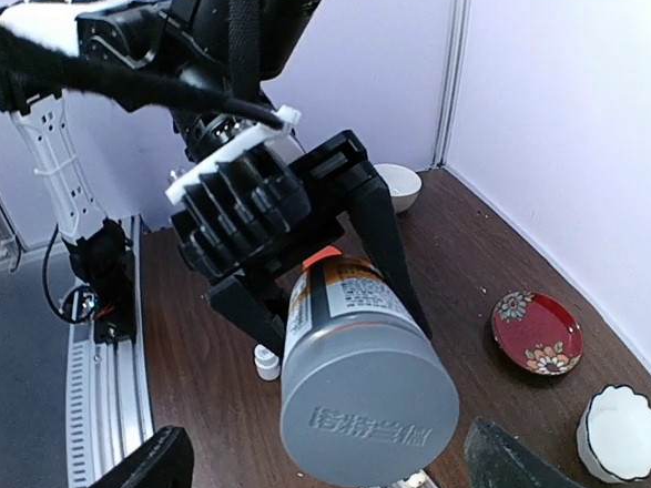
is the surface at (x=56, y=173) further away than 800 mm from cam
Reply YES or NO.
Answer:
NO
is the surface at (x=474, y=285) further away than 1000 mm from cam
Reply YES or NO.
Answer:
NO
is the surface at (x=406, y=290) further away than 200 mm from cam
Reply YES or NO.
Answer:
NO
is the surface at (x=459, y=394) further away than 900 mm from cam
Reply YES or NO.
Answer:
NO
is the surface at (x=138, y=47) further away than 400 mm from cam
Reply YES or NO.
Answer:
NO
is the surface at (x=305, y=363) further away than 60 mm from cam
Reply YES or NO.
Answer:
YES
